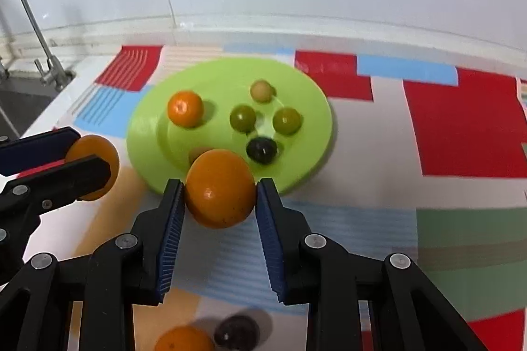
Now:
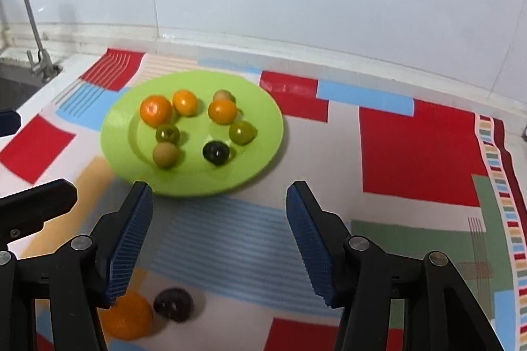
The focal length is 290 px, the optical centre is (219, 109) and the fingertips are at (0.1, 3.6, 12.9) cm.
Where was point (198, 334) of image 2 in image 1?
out of view
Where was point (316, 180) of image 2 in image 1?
[373, 167]
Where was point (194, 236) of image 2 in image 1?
[250, 250]
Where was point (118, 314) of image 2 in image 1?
out of view
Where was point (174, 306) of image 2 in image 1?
[238, 336]
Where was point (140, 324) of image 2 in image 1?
out of view
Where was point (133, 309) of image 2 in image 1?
[193, 348]
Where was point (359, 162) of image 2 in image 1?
[414, 142]
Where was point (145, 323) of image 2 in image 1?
out of view
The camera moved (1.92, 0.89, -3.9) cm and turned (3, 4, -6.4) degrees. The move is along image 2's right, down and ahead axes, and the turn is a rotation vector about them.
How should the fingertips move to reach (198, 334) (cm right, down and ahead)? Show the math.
In image 1: out of view, so can't triangulate
Depth ≈ 17.2 cm
Right of the camera ≈ -1.6 cm
Down from the camera ≈ 17.3 cm
From the fingertips = (right, down, depth) − fingertips = (-1.6, 17.3, 17.2) − (0.1, 3.6, 12.9) = (-1.7, 13.7, 4.3) cm
If I closed now, would that point be between the fingertips? no
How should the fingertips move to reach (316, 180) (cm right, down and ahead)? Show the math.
In image 1: (373, 167)
Lens distortion: too large to triangulate
Depth ≈ 29.1 cm
Right of the camera ≈ 10.4 cm
Down from the camera ≈ 7.6 cm
From the fingertips = (right, down, depth) − fingertips = (10.4, 7.6, 29.1) − (0.1, 3.6, 12.9) = (10.3, 4.0, 16.2) cm
If I closed now, would that point be between the fingertips? no
